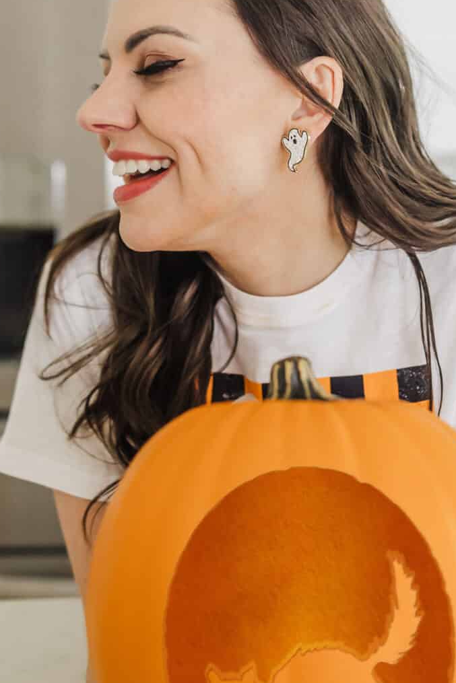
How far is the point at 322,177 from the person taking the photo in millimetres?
780

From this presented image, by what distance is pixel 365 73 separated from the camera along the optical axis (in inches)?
29.3

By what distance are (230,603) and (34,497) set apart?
1.75 meters

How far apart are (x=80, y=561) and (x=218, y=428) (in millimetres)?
337

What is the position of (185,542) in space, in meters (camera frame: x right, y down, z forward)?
(-0.02, 0.09, 0.45)

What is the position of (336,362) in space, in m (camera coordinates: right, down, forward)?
(0.09, 0.02, 0.82)

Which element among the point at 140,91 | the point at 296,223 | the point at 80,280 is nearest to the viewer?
the point at 140,91

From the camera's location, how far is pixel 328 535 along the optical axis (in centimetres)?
43

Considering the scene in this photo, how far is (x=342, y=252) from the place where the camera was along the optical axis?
83 centimetres

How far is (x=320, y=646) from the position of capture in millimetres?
421

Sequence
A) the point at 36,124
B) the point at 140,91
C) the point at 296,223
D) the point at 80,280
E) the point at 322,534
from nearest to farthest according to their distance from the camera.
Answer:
the point at 322,534, the point at 140,91, the point at 296,223, the point at 80,280, the point at 36,124

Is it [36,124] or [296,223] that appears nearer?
[296,223]

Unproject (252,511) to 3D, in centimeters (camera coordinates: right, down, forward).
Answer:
(1, 7, 45)

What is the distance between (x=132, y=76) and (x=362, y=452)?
294 millimetres

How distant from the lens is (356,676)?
42 cm

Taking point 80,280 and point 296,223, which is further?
point 80,280

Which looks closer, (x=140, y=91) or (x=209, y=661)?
(x=209, y=661)

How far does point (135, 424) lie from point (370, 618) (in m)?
0.40

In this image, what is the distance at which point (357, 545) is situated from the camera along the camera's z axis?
1.43 feet

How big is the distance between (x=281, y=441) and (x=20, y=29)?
5.94 feet

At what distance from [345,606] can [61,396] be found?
47 cm

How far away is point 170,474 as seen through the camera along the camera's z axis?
0.47 metres

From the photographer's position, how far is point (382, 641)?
1.40 ft
